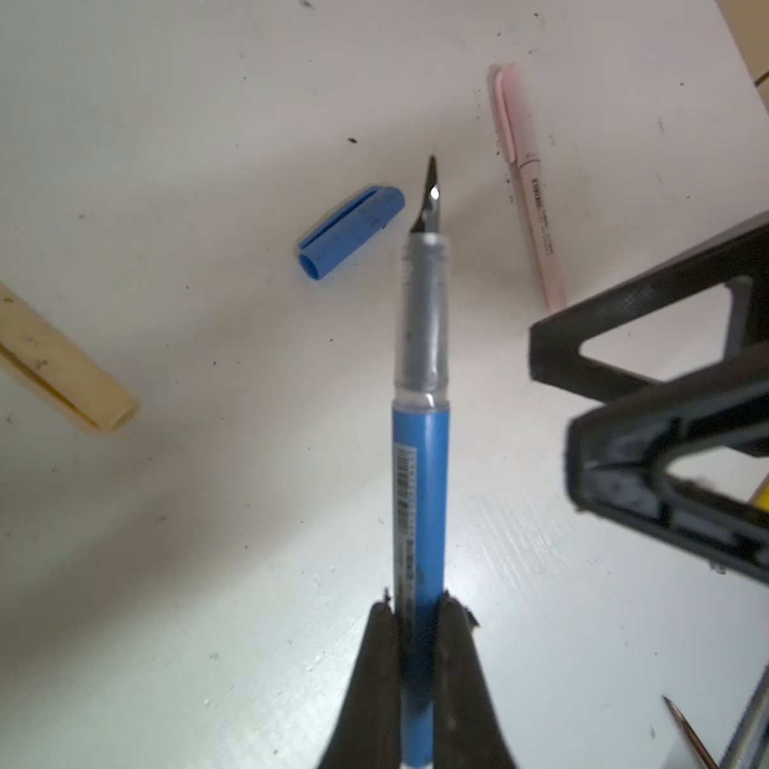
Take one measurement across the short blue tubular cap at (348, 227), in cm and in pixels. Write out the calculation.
Actual span ≈ 5.8 cm
Edges: (301, 267), (396, 187)
Span in pixels = √((396 - 301)² + (267 - 187)²) = 124 px
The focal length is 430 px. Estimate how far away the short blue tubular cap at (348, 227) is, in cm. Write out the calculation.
Depth = focal length × actual span / span in pixels = 430 × 5.8 / 124 = 20.1 cm
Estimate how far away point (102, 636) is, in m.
0.137
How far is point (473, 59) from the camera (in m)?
0.249
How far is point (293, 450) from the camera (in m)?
0.171
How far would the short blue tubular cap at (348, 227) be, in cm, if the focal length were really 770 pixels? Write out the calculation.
Depth = focal length × actual span / span in pixels = 770 × 5.8 / 124 = 36.0 cm
